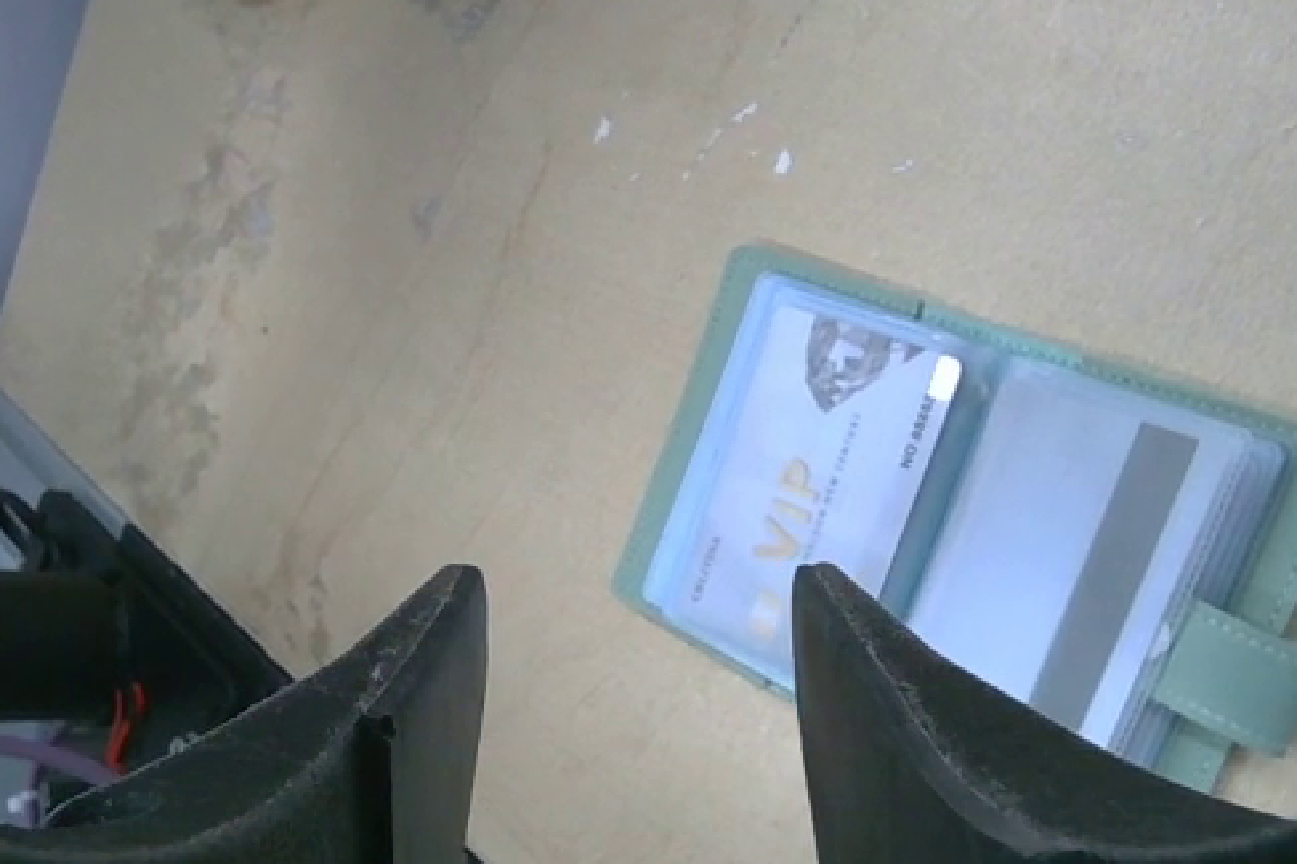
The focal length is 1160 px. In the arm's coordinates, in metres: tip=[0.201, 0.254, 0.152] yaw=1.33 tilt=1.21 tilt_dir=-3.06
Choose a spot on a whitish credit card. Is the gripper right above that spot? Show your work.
Whitish credit card: at (849, 389)
Going straight down, the gripper lands at: (1016, 629)
Offset right in the image ≈ -0.038 m
Offset up in the image ≈ 0.060 m
Image right, in the arm's axes = (cos(yaw), sin(yaw)) = (cos(1.33), sin(1.33)) = (0.238, 0.971)
Image up, in the arm's axes = (-sin(yaw), cos(yaw)) = (-0.971, 0.238)
Move = offset right × image right + offset up × image up = -0.038 × (0.238, 0.971) + 0.060 × (-0.971, 0.238) = (-0.067, -0.023) m
New position = tip + move = (0.201, 0.254) + (-0.067, -0.023) = (0.134, 0.231) m
Distance to move = √((-0.067)² + (-0.023)²) = 0.071 m
Lined up (within 0.02 m)? 0.071 ≥ 0.02, so no
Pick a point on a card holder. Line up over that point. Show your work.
Card holder: at (1234, 681)
Going straight down, the gripper lands at: (1016, 629)
Offset right in the image ≈ 0.042 m
Offset up in the image ≈ -0.011 m
Image right, in the arm's axes = (cos(yaw), sin(yaw)) = (cos(1.33), sin(1.33)) = (0.238, 0.971)
Image up, in the arm's axes = (-sin(yaw), cos(yaw)) = (-0.971, 0.238)
Move = offset right × image right + offset up × image up = 0.042 × (0.238, 0.971) + (-0.011) × (-0.971, 0.238) = (0.021, 0.038) m
New position = tip + move = (0.201, 0.254) + (0.021, 0.038) = (0.222, 0.292) m
Distance to move = √(0.021² + 0.038²) = 0.043 m
Lined up already (within 0.02 m)? 0.043 ≥ 0.02, so no
